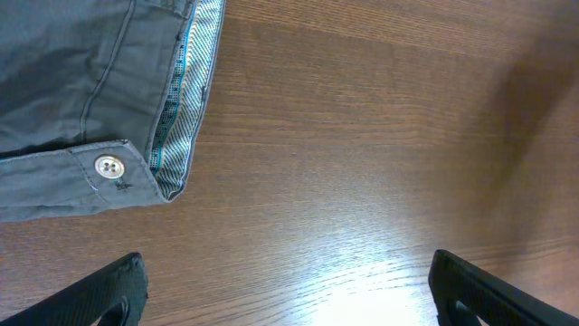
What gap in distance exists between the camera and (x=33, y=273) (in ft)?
0.667

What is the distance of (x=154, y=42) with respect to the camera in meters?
0.192

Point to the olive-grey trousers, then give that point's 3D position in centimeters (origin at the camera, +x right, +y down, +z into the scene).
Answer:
(62, 81), at (-13.0, -4.7, 16.6)

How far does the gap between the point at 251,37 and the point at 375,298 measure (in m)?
0.293

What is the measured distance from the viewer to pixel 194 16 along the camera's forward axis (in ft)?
0.663

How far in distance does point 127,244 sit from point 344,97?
227 mm

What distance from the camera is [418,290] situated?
344 mm

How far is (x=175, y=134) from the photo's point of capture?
0.198m

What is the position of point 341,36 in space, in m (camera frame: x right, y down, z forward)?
(0.049, -0.121, 0.279)

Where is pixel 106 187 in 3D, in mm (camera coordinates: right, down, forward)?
(-108, 14, 172)

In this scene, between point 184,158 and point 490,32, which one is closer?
point 184,158

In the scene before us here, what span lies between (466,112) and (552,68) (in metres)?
0.182

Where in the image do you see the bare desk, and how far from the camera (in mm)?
(363, 136), 298 mm

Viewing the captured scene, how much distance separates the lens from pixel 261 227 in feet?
0.867

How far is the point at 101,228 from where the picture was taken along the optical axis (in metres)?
0.217

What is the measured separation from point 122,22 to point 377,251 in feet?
0.997

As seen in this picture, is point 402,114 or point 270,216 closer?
point 270,216

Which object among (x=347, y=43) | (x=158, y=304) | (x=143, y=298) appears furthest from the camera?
(x=347, y=43)

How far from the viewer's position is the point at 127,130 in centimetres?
16.6
